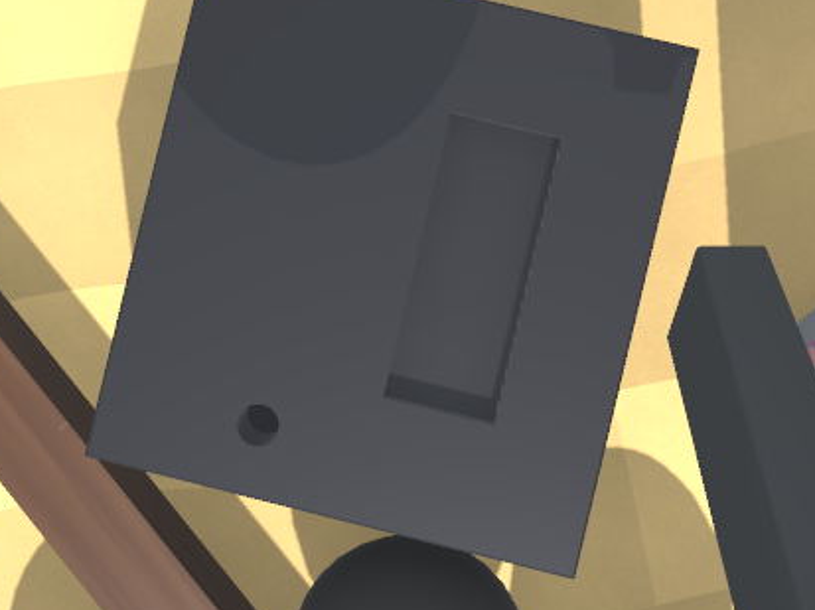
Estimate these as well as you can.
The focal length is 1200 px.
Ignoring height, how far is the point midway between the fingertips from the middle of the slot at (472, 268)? 20 mm
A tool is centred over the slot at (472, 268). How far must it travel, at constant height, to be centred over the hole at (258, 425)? 42 mm
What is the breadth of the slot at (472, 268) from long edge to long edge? 18 mm
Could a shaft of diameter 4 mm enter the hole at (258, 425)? yes
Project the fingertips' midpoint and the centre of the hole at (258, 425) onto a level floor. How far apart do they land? 27 mm
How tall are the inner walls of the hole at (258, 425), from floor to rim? 12 mm
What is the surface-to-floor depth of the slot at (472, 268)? 3 mm
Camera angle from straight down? 4 deg
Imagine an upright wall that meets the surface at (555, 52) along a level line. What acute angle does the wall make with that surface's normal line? 0 deg
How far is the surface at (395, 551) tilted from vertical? 12 deg
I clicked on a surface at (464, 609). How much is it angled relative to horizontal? 51 deg
